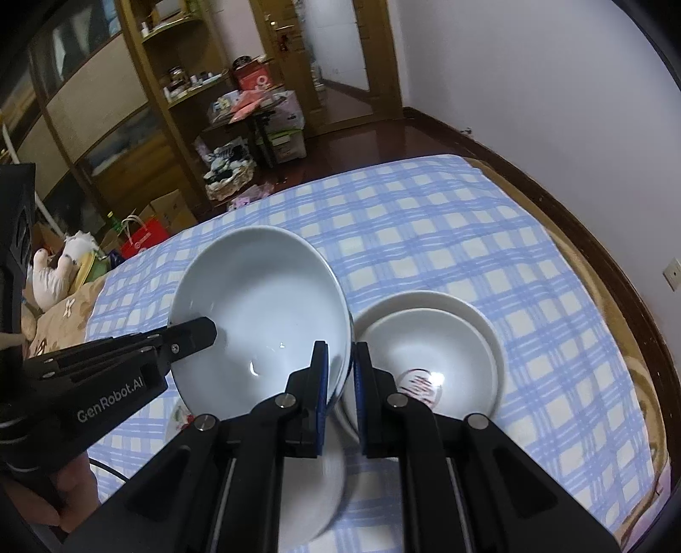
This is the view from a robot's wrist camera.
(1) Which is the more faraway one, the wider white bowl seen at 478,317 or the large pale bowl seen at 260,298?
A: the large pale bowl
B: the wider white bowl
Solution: B
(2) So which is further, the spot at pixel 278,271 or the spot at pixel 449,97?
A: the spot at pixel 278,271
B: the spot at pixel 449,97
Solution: B
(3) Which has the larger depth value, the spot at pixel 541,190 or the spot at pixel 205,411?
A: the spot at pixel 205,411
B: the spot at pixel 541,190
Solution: B
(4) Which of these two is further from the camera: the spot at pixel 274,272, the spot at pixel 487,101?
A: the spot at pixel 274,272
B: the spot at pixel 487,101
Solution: B
